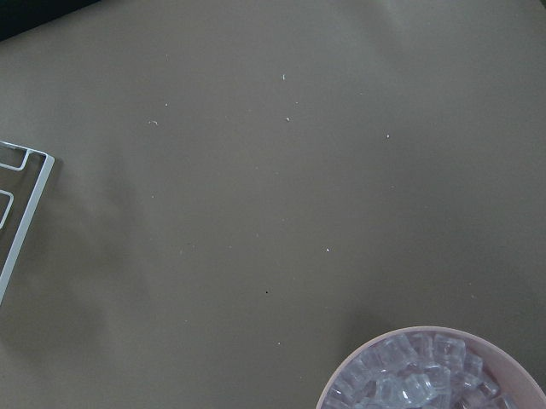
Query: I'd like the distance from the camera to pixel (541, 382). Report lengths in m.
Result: 0.396 meters
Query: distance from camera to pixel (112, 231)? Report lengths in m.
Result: 0.452 meters
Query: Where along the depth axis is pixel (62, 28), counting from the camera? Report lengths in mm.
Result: 511 millimeters
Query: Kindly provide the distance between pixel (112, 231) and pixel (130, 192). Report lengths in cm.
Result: 4.9 centimeters
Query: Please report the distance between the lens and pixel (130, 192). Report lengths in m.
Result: 0.461 meters
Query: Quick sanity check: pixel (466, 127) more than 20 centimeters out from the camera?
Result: yes
